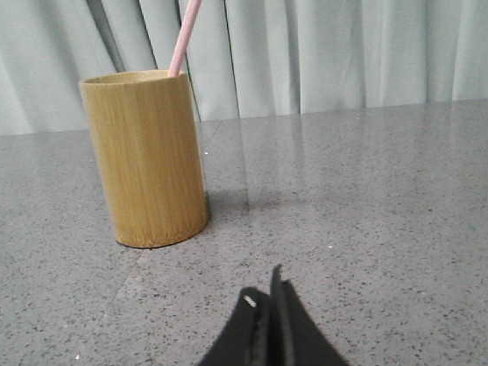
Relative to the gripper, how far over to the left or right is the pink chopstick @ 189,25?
Left: 5.5 centimetres
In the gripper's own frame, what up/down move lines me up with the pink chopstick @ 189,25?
Up: 7.9 centimetres
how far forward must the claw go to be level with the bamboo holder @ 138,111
Roughly 21.0 centimetres
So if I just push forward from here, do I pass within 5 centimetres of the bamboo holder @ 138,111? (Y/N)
N
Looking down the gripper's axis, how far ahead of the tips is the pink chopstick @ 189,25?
Roughly 23.5 centimetres
